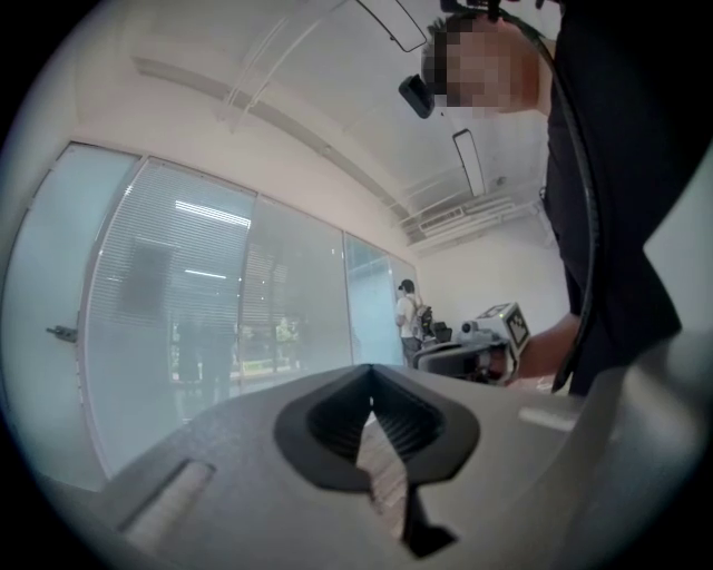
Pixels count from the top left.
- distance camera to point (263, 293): 1.16 meters.
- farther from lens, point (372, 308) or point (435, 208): Point (435, 208).
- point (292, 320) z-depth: 1.28 meters.
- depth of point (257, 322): 1.08 meters.
